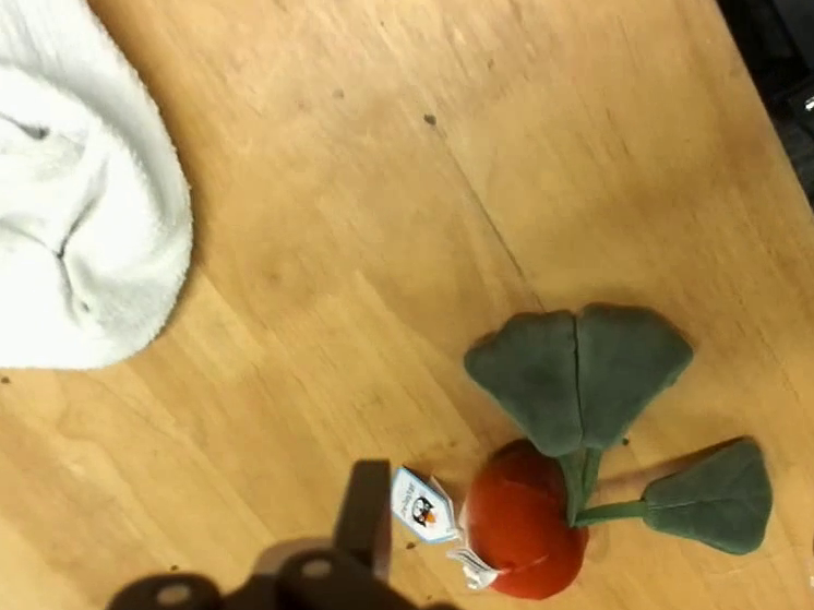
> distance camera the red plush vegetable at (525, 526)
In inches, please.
Looks like 16.2 in.
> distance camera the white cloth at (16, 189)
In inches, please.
Looks like 15.7 in.
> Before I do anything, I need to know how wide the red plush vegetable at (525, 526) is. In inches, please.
The red plush vegetable at (525, 526): about 2.2 in.
